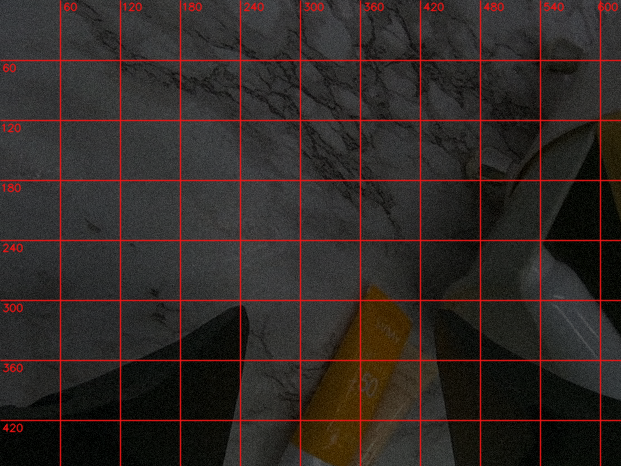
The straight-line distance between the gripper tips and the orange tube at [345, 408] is 8.9cm.
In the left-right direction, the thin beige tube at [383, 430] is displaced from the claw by 2.0cm to the right.
